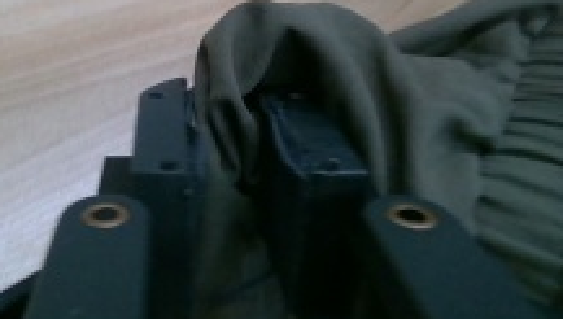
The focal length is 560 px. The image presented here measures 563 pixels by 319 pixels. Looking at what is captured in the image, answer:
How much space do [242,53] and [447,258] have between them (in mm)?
57

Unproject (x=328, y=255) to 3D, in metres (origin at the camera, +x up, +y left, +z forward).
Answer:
(-0.013, -0.006, 0.084)

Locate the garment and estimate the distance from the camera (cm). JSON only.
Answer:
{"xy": [299, 66], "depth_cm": 11.3}

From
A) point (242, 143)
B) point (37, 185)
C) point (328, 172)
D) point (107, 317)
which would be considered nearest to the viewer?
point (107, 317)

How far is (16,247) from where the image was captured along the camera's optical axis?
13.7 cm

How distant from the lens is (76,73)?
0.16 m

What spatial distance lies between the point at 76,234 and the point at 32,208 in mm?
86

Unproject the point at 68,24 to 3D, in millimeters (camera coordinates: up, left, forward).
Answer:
(42, 67, 166)

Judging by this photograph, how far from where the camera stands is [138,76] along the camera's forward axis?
0.17m

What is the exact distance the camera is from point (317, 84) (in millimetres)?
109

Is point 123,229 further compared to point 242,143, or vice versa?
point 242,143

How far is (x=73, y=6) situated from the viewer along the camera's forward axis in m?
0.17

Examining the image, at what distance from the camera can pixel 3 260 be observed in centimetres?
13.5

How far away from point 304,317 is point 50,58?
4.55 inches

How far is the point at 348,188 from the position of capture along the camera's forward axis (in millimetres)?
81

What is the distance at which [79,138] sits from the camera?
0.15 metres

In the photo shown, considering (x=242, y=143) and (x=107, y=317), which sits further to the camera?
(x=242, y=143)
